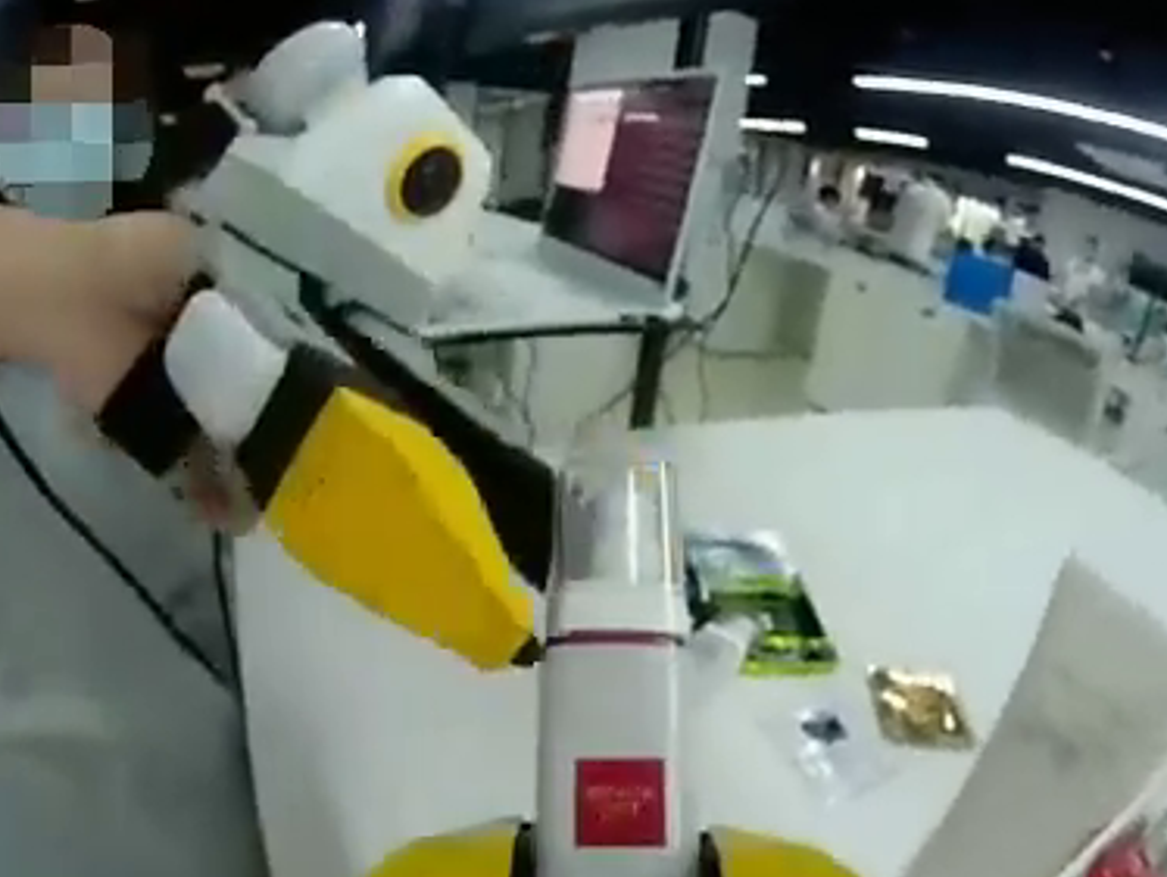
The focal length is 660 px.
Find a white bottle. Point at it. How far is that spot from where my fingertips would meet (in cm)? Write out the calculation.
Where the fingertips would meet: pixel (678, 809), depth: about 12.8 cm
White bottle: pixel (616, 825), depth: about 10.2 cm
Ahead = object depth - fingertip depth = 10.2 - 12.8 = -2.6 cm
Right of the fingertips: about -1.2 cm
Down from the fingertips: about -0.8 cm
Straight-line distance = sqrt(ahead^2 + right^2 + down^2) = sqrt((-2.6)^2 + (-1.2)^2 + (-0.8)^2) = 3.0 cm
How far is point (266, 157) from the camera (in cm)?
13.4
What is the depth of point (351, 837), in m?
0.253
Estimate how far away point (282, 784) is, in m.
0.269
